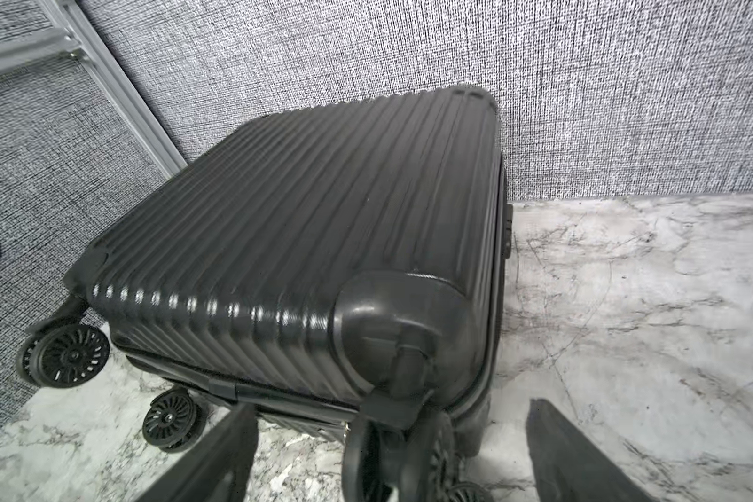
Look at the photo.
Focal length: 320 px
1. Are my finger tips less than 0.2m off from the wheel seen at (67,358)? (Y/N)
N
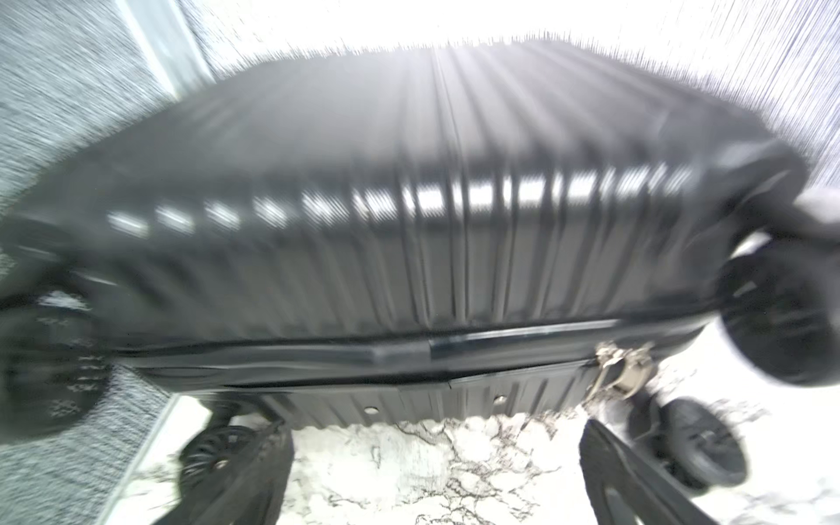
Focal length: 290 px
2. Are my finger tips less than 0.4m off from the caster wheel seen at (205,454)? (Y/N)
Y
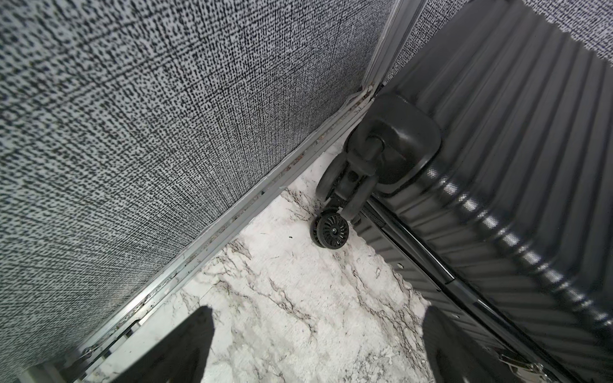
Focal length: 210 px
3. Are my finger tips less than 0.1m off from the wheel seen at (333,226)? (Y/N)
N
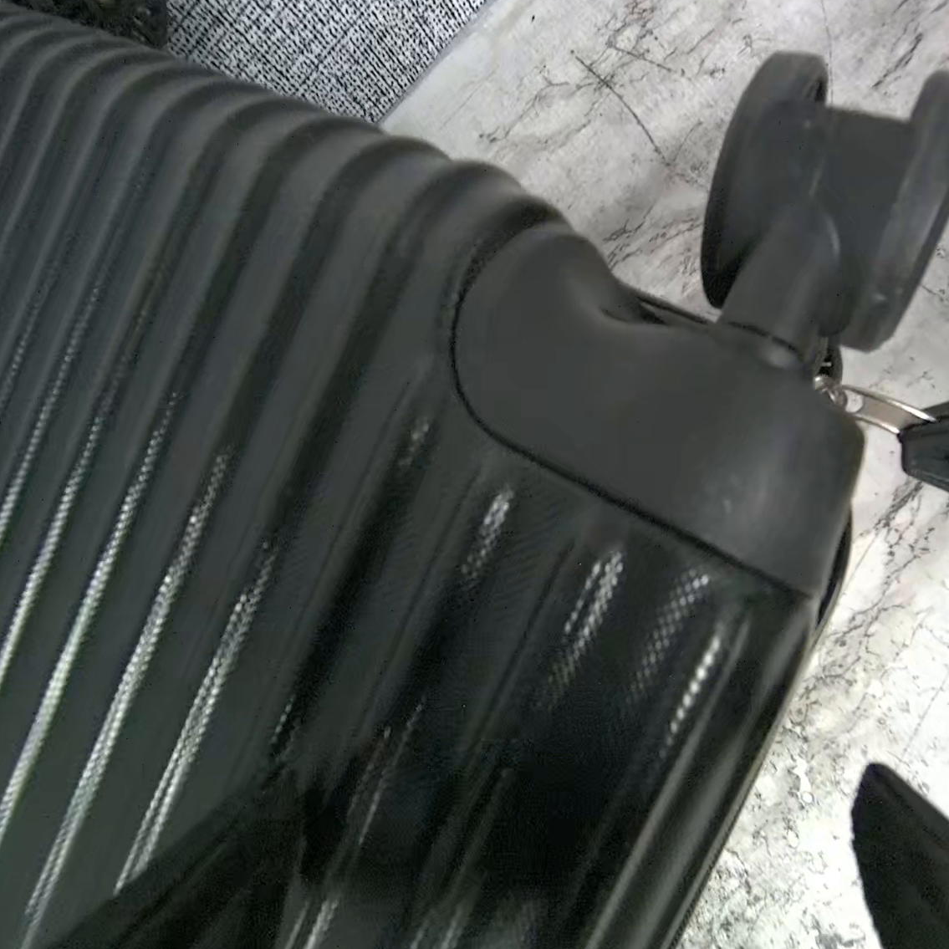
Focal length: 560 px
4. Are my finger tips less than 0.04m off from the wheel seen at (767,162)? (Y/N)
N
